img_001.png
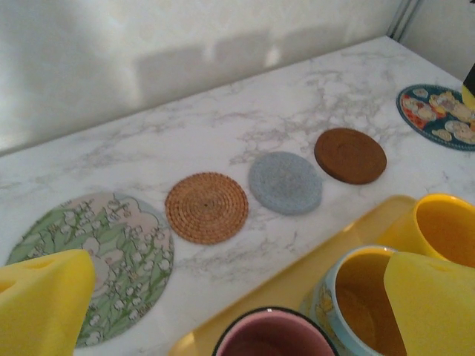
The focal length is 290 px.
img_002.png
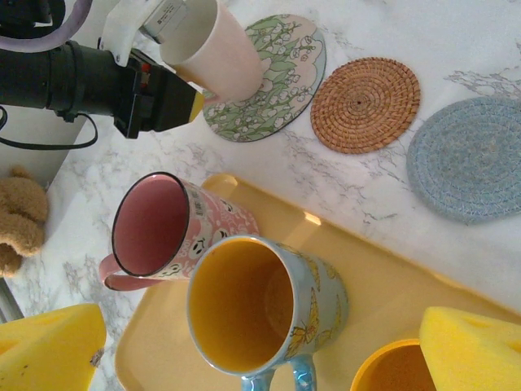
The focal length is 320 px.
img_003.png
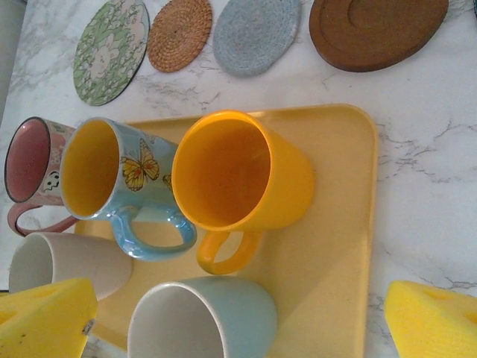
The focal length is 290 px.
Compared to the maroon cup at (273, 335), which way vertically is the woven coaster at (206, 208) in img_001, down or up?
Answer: up
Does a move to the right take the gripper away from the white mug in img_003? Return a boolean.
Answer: true
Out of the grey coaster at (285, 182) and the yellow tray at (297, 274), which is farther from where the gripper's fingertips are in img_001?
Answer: the grey coaster
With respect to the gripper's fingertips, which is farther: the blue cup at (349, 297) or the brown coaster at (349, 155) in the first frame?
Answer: the brown coaster
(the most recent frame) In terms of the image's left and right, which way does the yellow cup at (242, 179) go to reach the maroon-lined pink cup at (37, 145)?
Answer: left
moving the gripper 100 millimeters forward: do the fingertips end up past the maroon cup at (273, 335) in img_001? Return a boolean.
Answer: true
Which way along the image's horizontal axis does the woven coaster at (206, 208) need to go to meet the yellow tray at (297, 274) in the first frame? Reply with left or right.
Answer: right
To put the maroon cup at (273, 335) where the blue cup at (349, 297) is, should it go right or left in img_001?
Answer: right
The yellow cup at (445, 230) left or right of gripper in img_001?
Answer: right
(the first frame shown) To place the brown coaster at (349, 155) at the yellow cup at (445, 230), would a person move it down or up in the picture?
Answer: down
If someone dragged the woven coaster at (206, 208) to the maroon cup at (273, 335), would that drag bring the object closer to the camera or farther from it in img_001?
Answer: closer
